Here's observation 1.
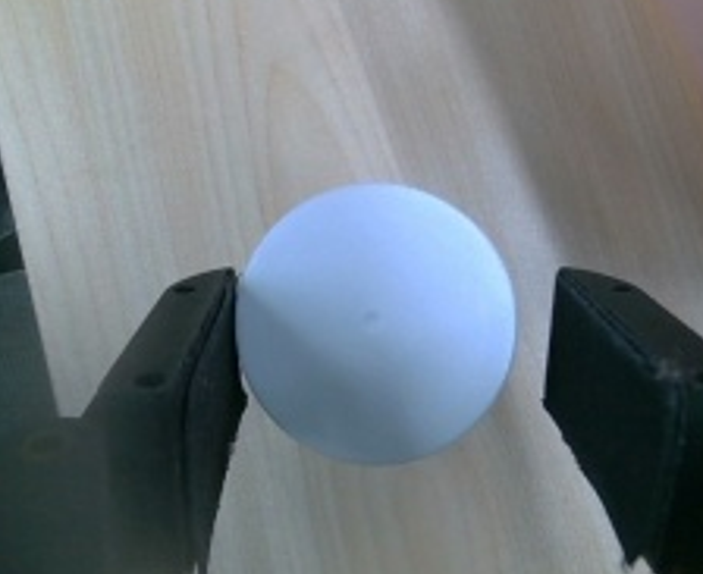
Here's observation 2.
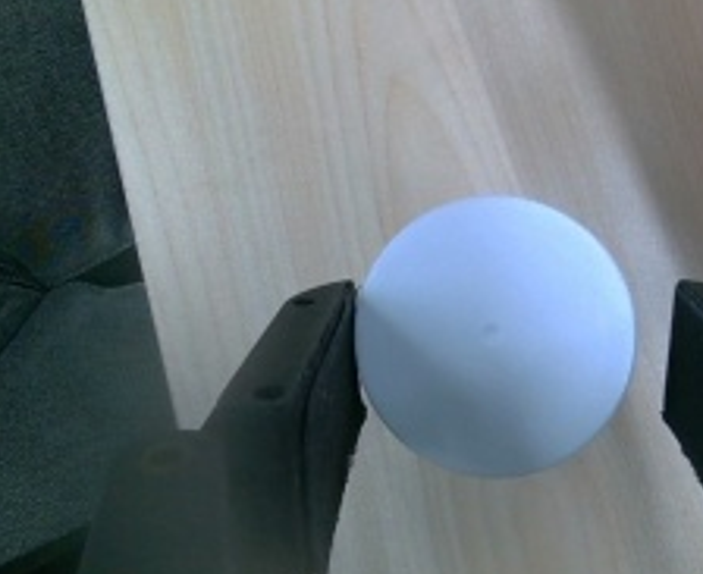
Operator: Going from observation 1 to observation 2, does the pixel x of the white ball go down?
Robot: No
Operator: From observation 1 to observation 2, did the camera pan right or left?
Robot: Left
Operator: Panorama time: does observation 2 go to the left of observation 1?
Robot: Yes
